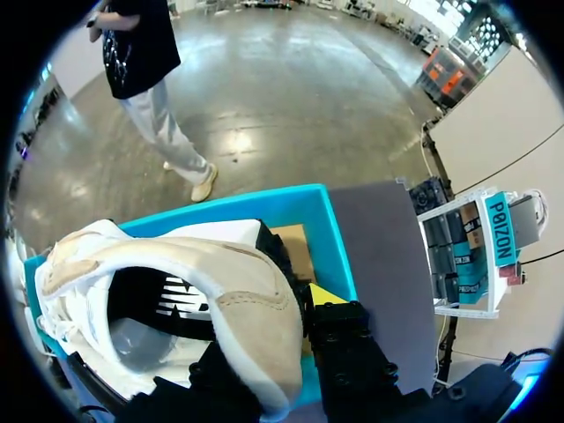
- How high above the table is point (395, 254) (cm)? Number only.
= 0.0
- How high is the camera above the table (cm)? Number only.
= 35.5
